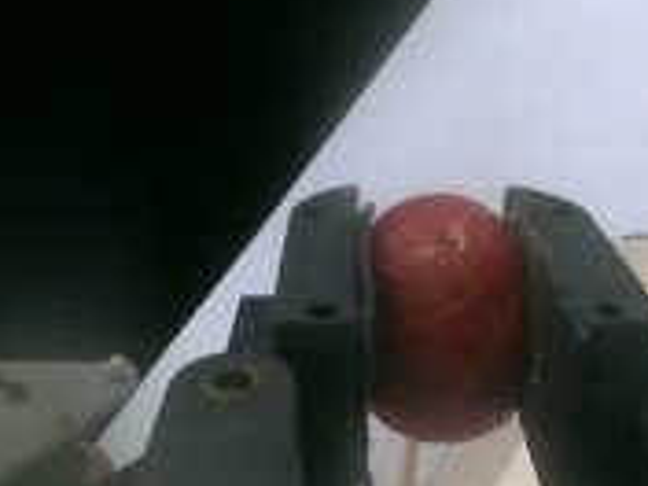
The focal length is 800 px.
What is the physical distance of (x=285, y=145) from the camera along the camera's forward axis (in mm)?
1183

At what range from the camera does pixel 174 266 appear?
1.145 metres

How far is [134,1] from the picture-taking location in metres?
1.099

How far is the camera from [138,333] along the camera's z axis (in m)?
1.134

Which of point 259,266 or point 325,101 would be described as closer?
point 259,266

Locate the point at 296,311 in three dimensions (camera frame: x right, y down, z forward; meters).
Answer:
(-0.003, 0.007, 0.079)

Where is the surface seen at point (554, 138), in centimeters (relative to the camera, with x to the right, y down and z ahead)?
(10.2, -4.6, 34.7)

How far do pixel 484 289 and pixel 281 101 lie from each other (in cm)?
110.9

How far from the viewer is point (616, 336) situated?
7.4cm

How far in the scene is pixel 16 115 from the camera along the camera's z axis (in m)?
1.060

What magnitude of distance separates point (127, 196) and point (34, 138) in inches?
5.56

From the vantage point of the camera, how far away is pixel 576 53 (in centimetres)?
37.9

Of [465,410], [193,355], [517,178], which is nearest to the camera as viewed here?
[465,410]

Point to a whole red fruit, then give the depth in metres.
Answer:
(447,314), 0.089 metres

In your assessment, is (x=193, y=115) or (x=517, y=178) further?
(x=193, y=115)

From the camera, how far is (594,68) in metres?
0.358
